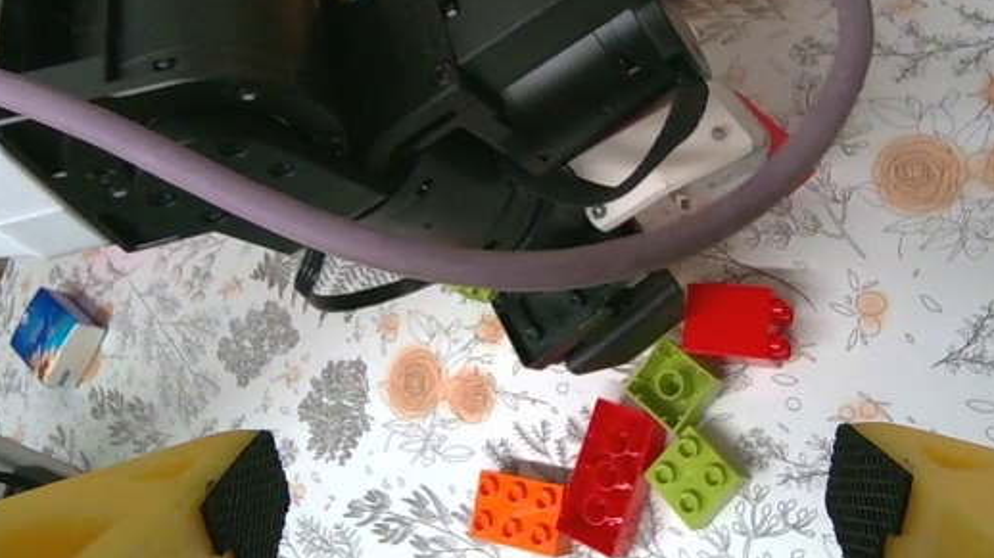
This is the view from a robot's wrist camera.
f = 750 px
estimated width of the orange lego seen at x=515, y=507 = 31 mm.
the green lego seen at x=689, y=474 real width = 33 mm.
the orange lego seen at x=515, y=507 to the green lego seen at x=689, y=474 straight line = 89 mm.
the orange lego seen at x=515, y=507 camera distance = 361 mm.
